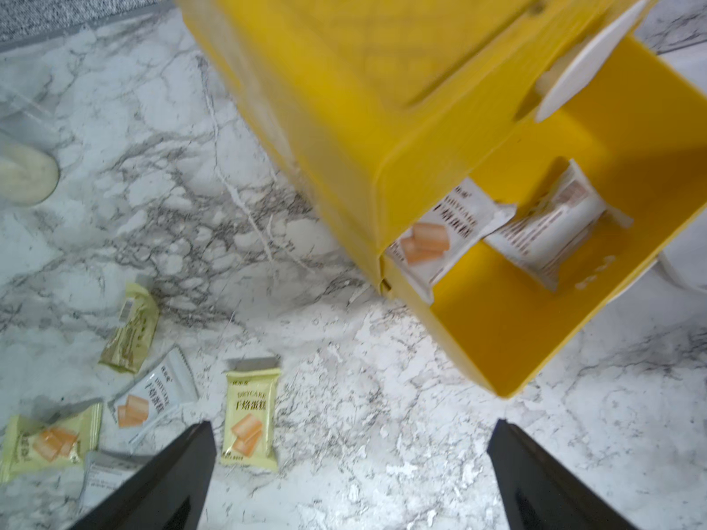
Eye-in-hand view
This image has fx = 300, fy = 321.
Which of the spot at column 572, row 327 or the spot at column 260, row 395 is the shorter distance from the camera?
the spot at column 572, row 327
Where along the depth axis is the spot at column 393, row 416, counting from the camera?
about 265 mm
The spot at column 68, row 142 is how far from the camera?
about 362 mm
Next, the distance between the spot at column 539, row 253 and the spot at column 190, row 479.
about 207 mm
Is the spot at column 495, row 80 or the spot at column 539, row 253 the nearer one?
the spot at column 495, row 80
